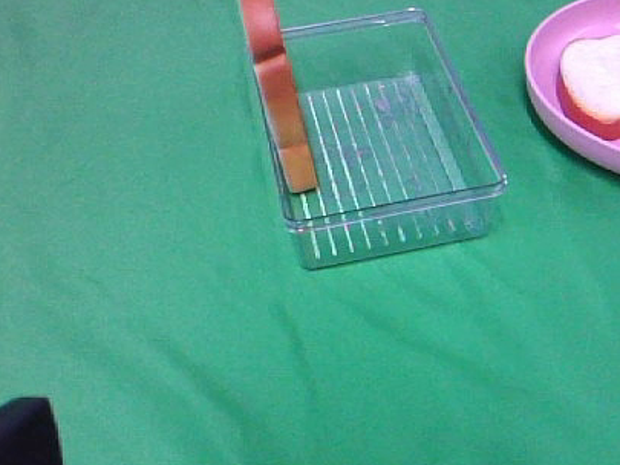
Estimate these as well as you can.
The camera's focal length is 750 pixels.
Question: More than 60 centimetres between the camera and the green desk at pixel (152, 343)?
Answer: No.

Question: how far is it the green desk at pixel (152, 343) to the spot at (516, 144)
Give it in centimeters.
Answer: ~27.8 centimetres.

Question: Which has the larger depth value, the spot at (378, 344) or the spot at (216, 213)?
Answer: The spot at (216, 213).

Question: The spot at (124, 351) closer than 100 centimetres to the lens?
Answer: Yes.

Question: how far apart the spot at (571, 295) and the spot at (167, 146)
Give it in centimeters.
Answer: ~29.6 centimetres.

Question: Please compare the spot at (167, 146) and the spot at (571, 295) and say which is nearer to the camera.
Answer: The spot at (571, 295).

